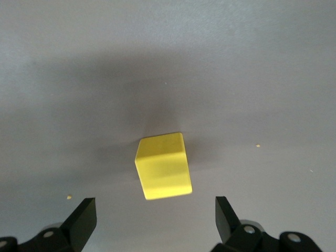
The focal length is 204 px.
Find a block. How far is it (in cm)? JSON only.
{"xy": [163, 166], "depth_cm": 19.5}
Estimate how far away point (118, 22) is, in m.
0.188
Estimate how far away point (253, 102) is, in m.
0.217
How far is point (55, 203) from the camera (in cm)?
26.8
